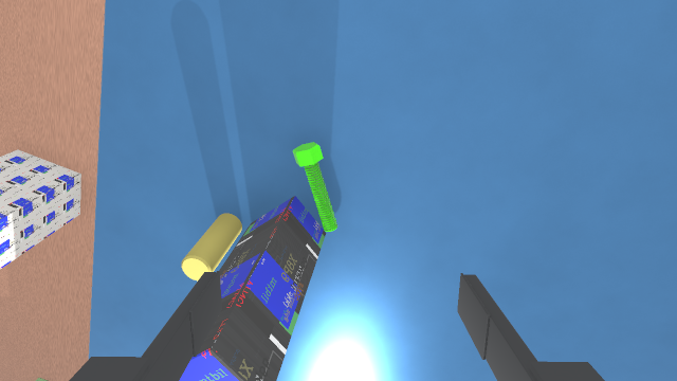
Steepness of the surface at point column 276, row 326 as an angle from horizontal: 90 deg
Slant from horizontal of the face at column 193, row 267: 0 deg
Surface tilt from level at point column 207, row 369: 0 deg
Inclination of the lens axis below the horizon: 62 deg
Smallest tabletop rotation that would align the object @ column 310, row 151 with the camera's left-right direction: 75 deg
